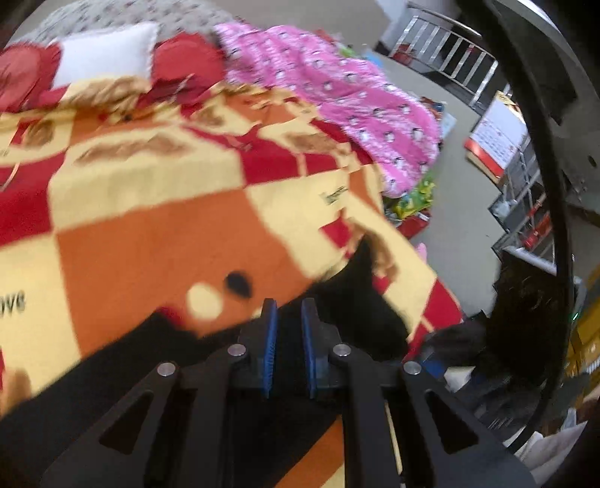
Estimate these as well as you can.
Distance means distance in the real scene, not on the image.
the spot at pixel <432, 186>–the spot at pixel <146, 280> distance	1831 mm
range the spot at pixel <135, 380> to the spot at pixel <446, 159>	1922 mm
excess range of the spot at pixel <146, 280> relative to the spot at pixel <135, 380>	63 mm
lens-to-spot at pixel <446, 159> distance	1341 mm
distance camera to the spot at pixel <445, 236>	1518 mm
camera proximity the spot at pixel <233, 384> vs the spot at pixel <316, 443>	the spot at pixel <233, 384>
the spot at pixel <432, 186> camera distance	1459 mm
